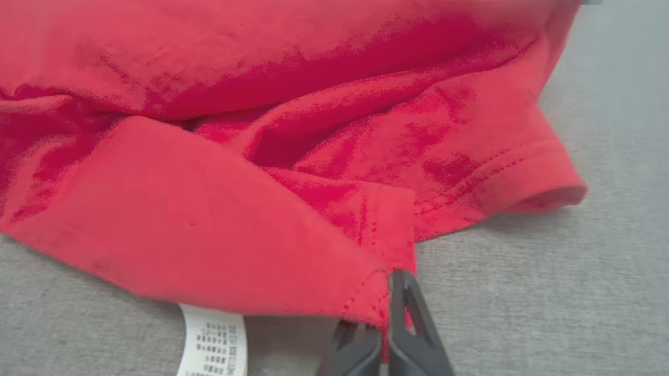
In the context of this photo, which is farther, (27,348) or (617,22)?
(617,22)

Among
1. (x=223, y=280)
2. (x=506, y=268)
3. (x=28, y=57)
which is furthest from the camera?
(x=28, y=57)

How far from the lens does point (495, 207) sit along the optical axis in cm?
14.4

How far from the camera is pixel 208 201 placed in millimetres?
133

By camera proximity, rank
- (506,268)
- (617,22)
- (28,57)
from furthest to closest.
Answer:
1. (617,22)
2. (28,57)
3. (506,268)

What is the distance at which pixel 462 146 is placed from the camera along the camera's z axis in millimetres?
154

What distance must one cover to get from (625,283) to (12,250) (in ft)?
0.788

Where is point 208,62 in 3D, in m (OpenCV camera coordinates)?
(-0.048, -0.048, 0.173)

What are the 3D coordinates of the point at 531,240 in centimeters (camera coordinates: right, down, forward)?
(7.4, 1.9, 14.7)

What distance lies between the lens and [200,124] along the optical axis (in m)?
0.189

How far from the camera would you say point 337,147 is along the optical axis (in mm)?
172

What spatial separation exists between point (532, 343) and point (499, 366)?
0.014 metres

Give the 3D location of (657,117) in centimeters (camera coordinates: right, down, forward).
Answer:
(16.3, -3.7, 19.6)

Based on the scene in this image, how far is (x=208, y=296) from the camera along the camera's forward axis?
11.9 centimetres

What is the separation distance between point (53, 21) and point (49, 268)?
10.5 cm

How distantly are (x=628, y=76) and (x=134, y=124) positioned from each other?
0.256 metres

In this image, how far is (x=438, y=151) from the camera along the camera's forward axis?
159 millimetres

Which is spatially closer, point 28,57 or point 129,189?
point 129,189

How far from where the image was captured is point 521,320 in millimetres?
124

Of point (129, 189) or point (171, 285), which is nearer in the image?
point (171, 285)

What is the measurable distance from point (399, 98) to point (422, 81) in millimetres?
11

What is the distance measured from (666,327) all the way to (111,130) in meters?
0.218

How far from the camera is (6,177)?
0.579 ft
